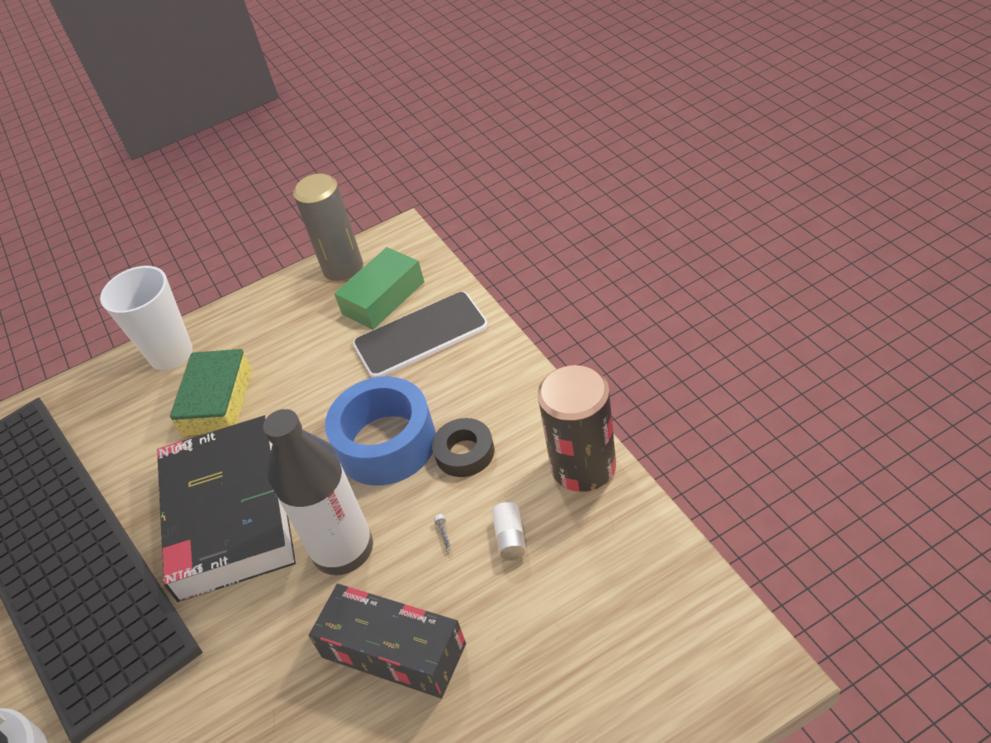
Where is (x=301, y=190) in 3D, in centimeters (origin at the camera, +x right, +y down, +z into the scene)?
(-22.8, -21.3, 115.4)

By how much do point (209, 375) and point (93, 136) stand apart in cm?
203.9

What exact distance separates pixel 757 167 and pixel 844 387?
0.691 meters

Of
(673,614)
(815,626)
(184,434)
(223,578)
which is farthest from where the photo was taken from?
(815,626)

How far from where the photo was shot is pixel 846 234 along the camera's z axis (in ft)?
6.899

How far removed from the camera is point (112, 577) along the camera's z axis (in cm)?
96.7

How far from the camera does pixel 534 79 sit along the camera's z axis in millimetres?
2691

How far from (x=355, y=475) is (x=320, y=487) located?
0.523ft

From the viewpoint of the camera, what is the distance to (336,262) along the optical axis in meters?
1.210

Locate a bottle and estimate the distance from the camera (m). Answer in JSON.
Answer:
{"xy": [316, 495], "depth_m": 0.857}

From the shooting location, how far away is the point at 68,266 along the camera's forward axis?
8.008 ft

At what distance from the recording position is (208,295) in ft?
7.491

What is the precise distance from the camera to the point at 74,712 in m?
0.875

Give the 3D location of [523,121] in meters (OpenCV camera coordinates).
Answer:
(0.074, -0.652, 2.564)

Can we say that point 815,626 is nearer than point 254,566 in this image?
No

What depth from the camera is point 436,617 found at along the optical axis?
0.853 metres

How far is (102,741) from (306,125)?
6.893 feet

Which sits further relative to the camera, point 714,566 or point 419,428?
point 419,428
